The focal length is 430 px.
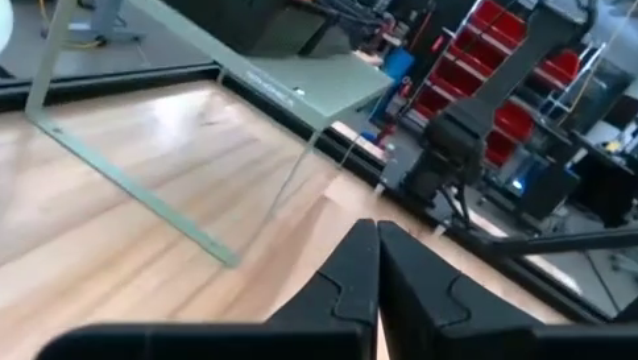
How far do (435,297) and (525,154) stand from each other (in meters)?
3.90

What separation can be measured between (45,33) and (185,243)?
2489mm

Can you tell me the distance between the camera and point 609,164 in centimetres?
327.0

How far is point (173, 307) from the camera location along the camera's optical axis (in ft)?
0.96

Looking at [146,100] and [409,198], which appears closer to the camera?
[146,100]

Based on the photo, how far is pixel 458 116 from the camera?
0.58 meters

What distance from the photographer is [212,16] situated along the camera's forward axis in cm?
29.6

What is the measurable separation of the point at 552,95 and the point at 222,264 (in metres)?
3.98

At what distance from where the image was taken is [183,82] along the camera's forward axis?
59.7 centimetres

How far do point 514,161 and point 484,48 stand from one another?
1.02m

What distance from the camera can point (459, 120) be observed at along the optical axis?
1.903 feet

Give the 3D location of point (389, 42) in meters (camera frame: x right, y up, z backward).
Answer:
(0.605, 1.172, -3.592)

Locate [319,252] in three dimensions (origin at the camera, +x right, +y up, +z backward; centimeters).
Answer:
(0.1, -7.3, -43.4)

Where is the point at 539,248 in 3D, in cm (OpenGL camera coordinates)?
(32.2, -10.0, -60.8)

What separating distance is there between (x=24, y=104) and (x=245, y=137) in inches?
9.57

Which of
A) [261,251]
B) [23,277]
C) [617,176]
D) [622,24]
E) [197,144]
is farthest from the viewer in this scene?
[622,24]

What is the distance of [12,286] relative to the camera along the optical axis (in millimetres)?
252

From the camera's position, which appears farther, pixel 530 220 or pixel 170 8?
pixel 530 220

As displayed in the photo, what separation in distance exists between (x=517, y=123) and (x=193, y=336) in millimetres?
3944

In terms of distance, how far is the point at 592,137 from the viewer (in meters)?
3.45

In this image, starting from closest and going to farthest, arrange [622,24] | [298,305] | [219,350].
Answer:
[219,350] → [298,305] → [622,24]

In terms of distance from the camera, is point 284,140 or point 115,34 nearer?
point 284,140

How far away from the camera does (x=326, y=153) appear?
65.2 centimetres
